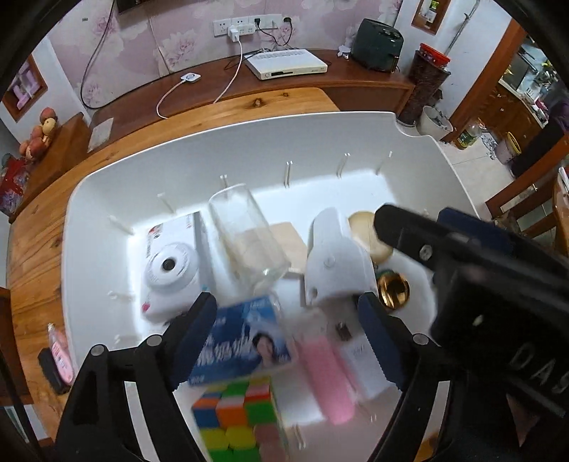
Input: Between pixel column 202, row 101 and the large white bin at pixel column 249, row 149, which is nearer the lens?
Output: The large white bin at pixel column 249, row 149.
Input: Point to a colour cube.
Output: column 238, row 423
